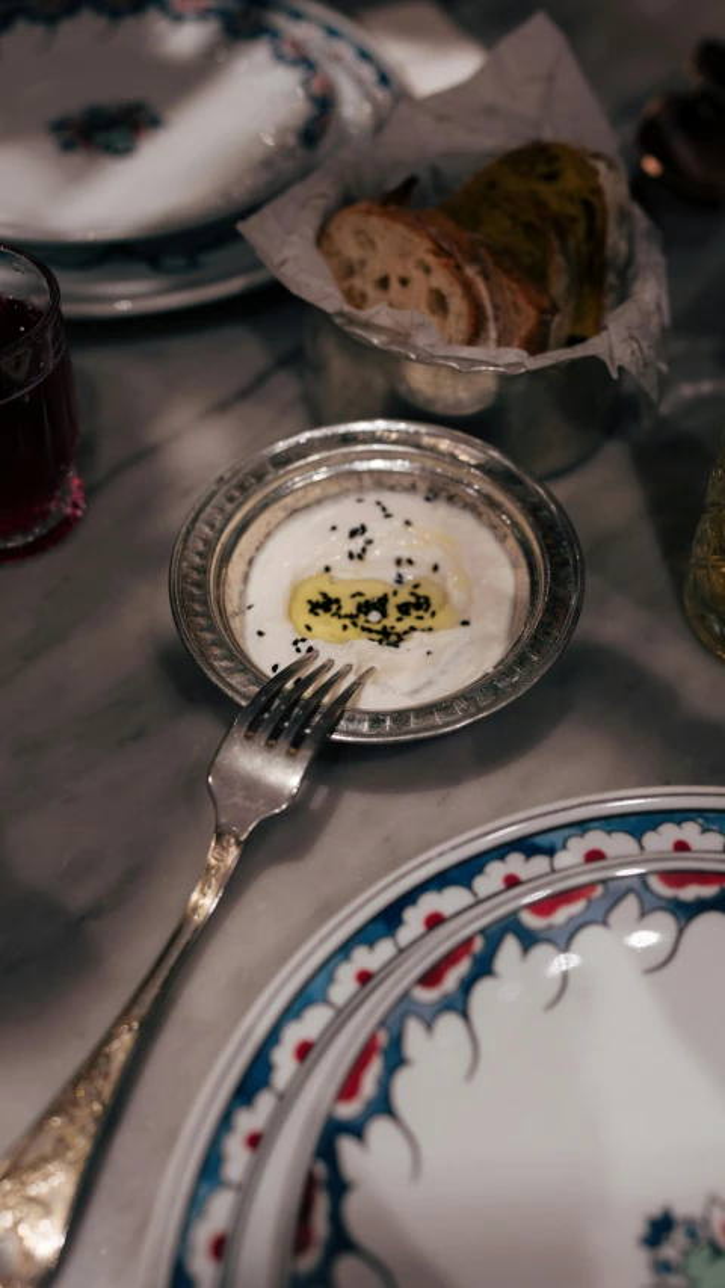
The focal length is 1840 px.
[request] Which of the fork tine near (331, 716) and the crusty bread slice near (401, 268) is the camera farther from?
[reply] the crusty bread slice
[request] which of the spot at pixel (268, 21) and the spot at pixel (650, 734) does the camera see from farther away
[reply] the spot at pixel (268, 21)
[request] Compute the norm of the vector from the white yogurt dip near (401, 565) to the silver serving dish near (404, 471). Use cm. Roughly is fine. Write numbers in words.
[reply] three centimetres
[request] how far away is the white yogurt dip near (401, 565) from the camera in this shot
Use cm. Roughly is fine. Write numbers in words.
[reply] sixty centimetres
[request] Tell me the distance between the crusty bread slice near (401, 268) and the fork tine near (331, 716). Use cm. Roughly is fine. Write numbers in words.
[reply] seventeen centimetres
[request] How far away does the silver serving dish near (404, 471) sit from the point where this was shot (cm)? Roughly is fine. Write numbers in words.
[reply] sixty-one centimetres
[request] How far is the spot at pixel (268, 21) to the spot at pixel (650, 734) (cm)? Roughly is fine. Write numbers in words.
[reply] thirty-eight centimetres
